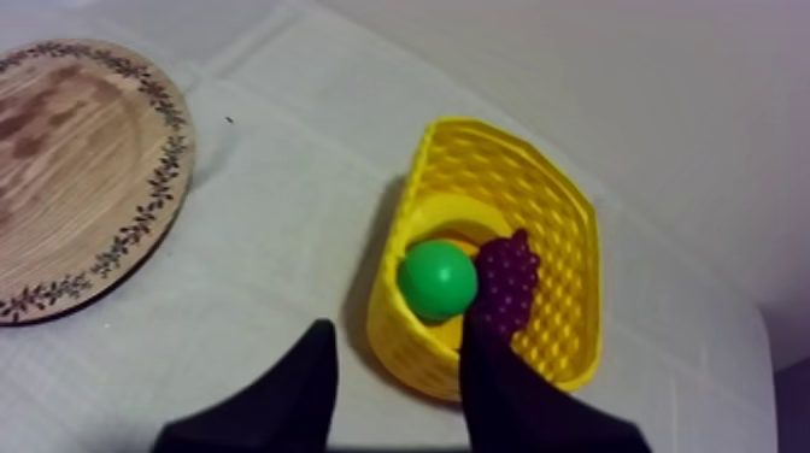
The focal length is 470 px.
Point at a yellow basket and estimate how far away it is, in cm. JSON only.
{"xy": [568, 205], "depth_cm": 41.2}
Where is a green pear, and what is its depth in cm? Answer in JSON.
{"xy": [438, 280], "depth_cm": 34.9}
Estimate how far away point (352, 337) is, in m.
0.353
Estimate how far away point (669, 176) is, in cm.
58.7
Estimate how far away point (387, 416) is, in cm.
33.1
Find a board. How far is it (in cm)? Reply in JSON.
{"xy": [74, 169], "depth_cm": 30.9}
